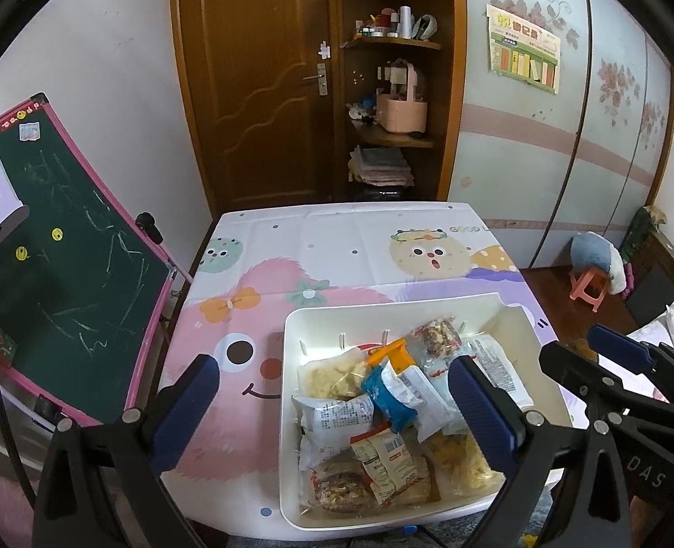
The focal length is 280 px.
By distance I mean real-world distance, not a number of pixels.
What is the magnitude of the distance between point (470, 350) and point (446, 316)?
5.8cm

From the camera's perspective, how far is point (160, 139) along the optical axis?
1021mm

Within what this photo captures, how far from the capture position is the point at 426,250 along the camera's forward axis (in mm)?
538

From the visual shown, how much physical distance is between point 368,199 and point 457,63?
784 millimetres

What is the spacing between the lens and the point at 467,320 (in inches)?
14.24

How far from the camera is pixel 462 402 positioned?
91mm

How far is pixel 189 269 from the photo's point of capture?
54.75 inches

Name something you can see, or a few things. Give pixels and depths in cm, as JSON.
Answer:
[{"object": "snack packets", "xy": [377, 407], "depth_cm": 27.3}, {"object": "wide bin", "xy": [287, 425], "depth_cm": 24.4}, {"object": "nut packet", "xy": [339, 493], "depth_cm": 20.5}, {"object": "table", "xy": [332, 254], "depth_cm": 53.1}]

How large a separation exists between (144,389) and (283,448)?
1.034 meters

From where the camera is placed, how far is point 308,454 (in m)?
0.247

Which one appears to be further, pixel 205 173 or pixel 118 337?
pixel 205 173

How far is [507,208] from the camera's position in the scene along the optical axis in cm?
113.4

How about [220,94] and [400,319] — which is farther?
[220,94]

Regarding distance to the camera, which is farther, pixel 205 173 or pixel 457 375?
pixel 205 173

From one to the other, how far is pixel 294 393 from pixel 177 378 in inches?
7.58

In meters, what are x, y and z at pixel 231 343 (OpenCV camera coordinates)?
(-0.160, 0.104, 0.388)

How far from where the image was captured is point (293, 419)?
26.7cm

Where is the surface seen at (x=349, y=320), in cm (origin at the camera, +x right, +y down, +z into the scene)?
(1.6, 5.9, 34.8)
